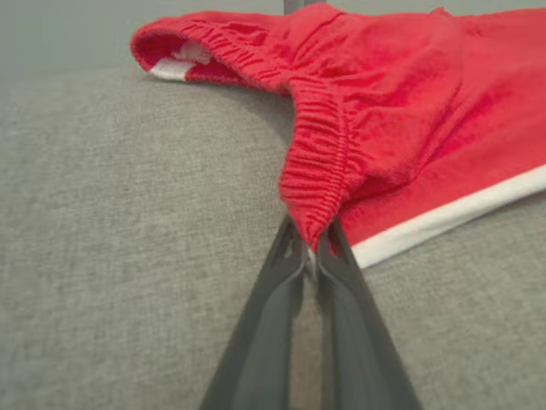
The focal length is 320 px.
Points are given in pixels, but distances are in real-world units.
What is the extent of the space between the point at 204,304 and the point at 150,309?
0.013 m

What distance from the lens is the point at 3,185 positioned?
0.355ft

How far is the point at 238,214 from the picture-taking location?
0.324 feet

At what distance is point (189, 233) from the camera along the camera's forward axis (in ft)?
0.310

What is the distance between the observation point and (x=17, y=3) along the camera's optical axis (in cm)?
39.3

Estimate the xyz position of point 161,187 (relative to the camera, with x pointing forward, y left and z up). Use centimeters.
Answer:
(10.6, 3.6, 0.6)

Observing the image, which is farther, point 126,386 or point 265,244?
point 265,244

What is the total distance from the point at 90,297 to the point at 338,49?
127mm

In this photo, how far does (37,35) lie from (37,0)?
0.148 feet

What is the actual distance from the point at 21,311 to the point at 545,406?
0.127 meters

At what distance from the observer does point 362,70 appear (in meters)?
0.128

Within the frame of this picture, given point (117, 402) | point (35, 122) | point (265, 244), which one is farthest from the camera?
point (35, 122)

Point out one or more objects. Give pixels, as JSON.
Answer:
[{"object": "garment", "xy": [437, 108]}]

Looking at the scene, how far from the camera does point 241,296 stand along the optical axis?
0.083 metres

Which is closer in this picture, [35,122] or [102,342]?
[102,342]

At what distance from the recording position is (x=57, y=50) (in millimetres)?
442

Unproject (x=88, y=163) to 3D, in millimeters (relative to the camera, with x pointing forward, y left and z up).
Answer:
(114, 64, 15)

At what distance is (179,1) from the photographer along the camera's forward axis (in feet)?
1.384
